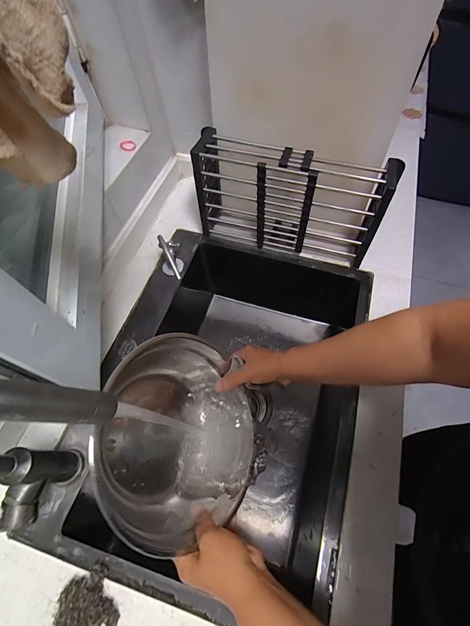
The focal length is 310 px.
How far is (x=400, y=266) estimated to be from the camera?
2.118 feet

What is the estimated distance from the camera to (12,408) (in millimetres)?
183

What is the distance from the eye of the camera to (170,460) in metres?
0.469

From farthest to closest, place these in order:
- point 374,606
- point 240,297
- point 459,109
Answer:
point 459,109, point 240,297, point 374,606

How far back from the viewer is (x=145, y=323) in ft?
2.058

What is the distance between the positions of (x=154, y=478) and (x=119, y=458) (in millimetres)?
57

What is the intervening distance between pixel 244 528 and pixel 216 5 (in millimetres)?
920

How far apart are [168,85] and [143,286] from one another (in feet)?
1.393

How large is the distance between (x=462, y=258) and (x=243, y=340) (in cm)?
130.0

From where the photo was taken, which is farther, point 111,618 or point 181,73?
point 181,73

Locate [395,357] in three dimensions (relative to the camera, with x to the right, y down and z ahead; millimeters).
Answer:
(188, 51, 358)

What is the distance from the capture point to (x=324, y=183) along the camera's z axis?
1.704 ft

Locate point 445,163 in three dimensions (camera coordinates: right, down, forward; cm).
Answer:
(100.8, -71.9, 140.7)

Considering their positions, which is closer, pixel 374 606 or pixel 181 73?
pixel 374 606

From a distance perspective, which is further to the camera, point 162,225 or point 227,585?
point 162,225

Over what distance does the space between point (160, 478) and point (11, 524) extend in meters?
0.173

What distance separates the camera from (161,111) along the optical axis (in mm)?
678

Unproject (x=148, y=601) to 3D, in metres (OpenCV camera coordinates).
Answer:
(-0.109, 0.368, 0.426)

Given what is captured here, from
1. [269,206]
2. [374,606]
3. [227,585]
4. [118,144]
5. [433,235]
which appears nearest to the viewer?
[227,585]

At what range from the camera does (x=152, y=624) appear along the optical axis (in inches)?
16.29

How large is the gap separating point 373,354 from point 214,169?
0.442 m

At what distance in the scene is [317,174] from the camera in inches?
20.31

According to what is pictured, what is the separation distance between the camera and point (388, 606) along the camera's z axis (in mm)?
397
